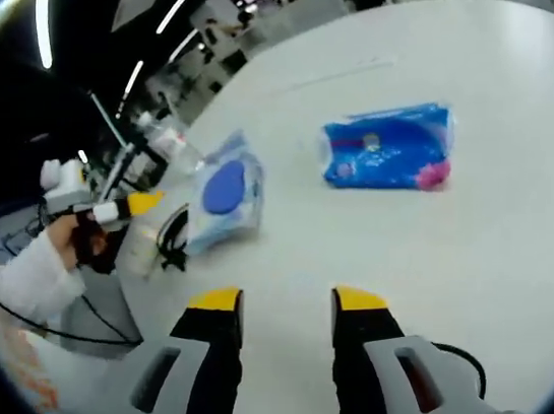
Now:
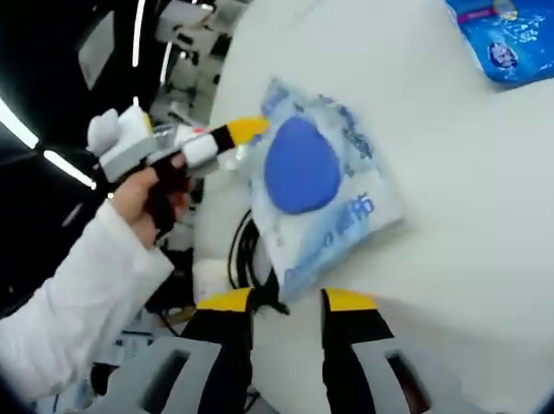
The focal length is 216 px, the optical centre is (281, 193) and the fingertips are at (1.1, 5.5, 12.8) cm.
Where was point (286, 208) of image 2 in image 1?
[207, 209]
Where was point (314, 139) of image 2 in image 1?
[239, 178]
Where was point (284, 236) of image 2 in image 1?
[199, 224]
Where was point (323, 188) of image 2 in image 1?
[230, 204]
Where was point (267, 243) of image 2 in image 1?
[189, 226]
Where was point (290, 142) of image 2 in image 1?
[227, 174]
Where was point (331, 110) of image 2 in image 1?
[254, 166]
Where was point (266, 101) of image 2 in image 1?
[227, 141]
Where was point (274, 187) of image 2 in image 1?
[207, 195]
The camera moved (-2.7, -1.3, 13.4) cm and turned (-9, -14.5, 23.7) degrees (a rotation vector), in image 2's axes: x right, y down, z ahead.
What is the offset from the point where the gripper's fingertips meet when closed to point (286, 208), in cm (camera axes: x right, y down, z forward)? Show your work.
In image 1: (207, 209)
Lens distortion: too large to triangulate
Depth by eye ≈ 17.9 cm
Right of the camera = (x - centre x) × depth / focal length = (286 - 281) × 17.9 / 216 = 0.4 cm
Down from the camera = (y - centre y) × depth / focal length = (208 - 193) × 17.9 / 216 = 1.2 cm
Offset = (right, down, depth) - fingertips = (0.4, 1.2, 17.9) - (1.1, 5.5, 12.8) = (-0.7, -4.3, 5.1) cm
Would the fingertips close on that exact spot? no
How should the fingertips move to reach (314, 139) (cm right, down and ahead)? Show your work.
In image 1: (239, 178)
Lens distortion: too large to triangulate
Depth by eye ≈ 17.4 cm
Right of the camera ≈ 2.7 cm
Down from the camera ≈ -4.5 cm
Offset = (right, down, depth) - fingertips = (2.7, -4.5, 17.4) - (1.1, 5.5, 12.8) = (1.6, -10.0, 4.6) cm
Would the fingertips close on that exact spot? no
